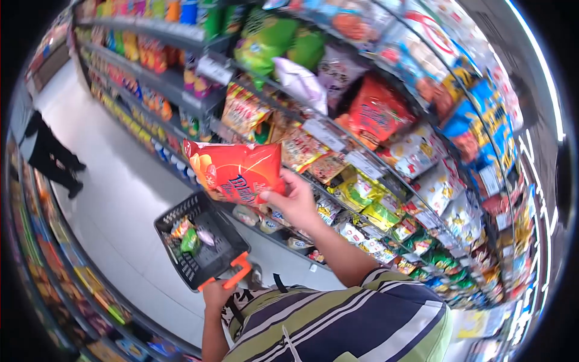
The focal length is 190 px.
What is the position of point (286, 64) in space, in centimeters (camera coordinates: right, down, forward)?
(-0.5, -25.3, 34.1)

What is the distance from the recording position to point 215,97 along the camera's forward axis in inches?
24.85

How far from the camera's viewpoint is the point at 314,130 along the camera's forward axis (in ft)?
1.32

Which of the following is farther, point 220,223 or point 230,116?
point 220,223

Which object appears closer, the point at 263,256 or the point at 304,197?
the point at 304,197

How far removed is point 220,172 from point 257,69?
310 mm

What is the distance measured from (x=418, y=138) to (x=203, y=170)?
0.55 metres

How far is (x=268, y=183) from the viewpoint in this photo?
0.31 metres

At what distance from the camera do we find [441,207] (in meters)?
0.43

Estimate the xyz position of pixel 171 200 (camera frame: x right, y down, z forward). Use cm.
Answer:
(-86.3, 13.6, 116.3)

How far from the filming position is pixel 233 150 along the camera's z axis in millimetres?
293

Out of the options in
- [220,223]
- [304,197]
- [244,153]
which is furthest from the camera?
[220,223]

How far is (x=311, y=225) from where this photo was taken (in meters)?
0.35

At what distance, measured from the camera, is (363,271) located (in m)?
0.38

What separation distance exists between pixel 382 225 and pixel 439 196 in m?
0.30

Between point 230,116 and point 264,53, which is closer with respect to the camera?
point 264,53

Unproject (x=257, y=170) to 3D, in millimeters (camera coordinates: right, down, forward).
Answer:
(-49, -18, 287)

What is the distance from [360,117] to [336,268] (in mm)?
367

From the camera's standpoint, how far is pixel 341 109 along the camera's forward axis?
0.45 m

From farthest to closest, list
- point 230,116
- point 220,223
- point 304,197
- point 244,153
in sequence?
point 220,223, point 230,116, point 304,197, point 244,153

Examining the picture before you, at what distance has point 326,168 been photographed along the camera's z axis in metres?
0.67

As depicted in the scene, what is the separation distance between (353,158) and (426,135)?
0.25m

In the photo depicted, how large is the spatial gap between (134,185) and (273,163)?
4.515ft
